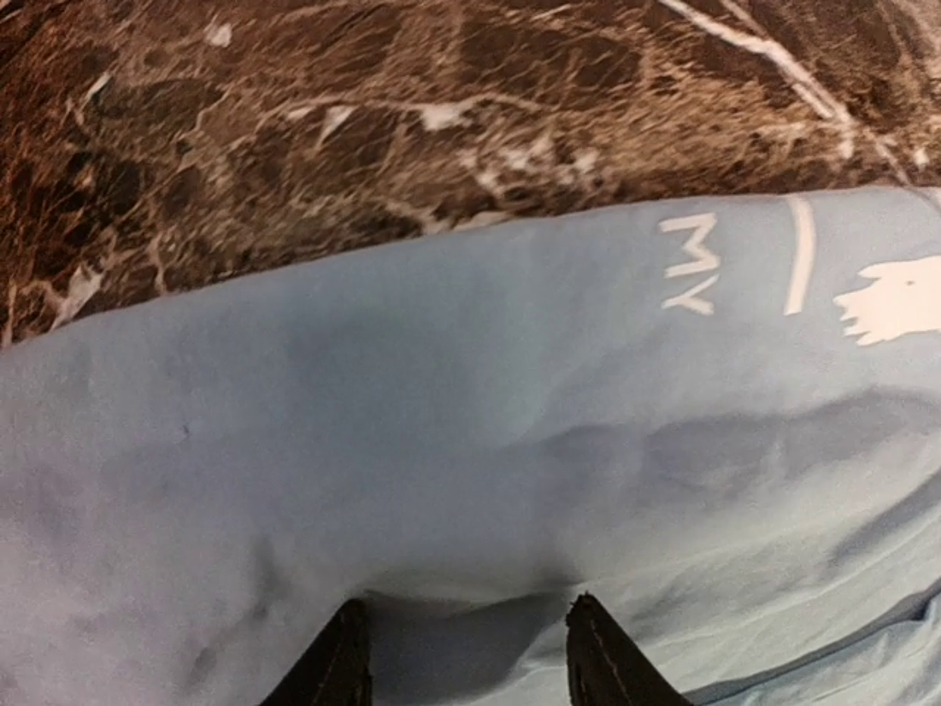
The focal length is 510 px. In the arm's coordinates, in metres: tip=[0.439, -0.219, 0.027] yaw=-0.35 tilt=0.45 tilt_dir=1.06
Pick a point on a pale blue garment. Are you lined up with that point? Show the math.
Pale blue garment: pixel (497, 422)
Going straight down, the gripper lands at: (469, 619)
Error right in the picture ≈ 0.005 m
Error up in the picture ≈ 0.041 m
Picture right, in the arm's axes = (cos(yaw), sin(yaw)) = (cos(-0.35), sin(-0.35)) = (0.939, -0.343)
Picture up, in the arm's axes = (-sin(yaw), cos(yaw)) = (0.343, 0.939)
Move = error right * picture right + error up * picture up = 0.005 * (0.939, -0.343) + 0.041 * (0.343, 0.939) = (0.019, 0.037) m
New position = tip + move = (0.439, -0.219) + (0.019, 0.037) = (0.458, -0.182) m
Distance to move = sqrt(0.019^2 + 0.037^2) = 0.042 m
Lined up (within 0.02 m)? 0.042 >= 0.02, so no
